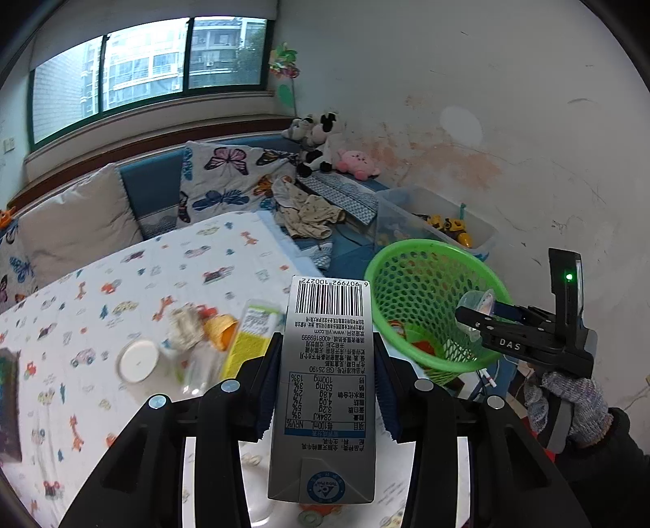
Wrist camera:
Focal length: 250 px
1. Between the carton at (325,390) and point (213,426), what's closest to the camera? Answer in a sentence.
That would be point (213,426).
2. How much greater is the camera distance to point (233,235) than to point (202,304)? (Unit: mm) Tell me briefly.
Roughly 143 millimeters.
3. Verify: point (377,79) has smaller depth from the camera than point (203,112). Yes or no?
yes
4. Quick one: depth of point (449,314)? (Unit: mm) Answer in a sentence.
It's roughly 498 millimeters from the lens.
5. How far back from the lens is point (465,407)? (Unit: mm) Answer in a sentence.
That's 67 millimeters.
